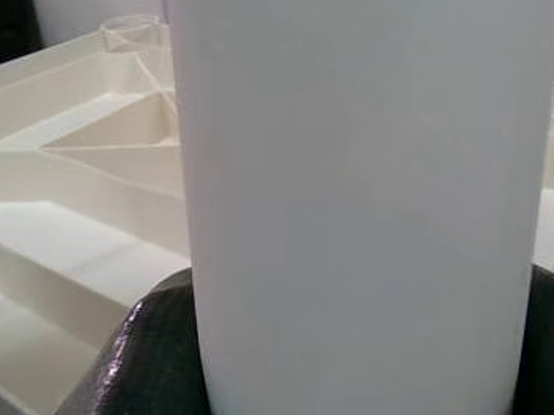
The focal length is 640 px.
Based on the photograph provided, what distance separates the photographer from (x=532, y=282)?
0.073m

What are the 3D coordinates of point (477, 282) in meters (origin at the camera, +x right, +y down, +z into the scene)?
(0.019, 0.007, 0.059)

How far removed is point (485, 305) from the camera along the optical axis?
0.060 metres

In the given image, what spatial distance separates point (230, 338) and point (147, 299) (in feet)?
0.057

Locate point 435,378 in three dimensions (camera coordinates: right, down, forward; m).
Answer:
(0.015, 0.016, 0.060)

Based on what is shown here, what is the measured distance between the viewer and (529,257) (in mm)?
65

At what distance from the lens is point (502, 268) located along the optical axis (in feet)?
0.199

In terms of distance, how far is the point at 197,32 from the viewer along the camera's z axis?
0.195 feet

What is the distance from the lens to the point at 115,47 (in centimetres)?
50.3

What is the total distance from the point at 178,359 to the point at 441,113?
36 millimetres

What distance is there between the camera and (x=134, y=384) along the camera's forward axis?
0.063 metres

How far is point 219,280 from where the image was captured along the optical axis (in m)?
0.063

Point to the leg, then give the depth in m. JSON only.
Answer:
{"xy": [359, 179], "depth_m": 0.056}

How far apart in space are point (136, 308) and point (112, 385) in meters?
0.014
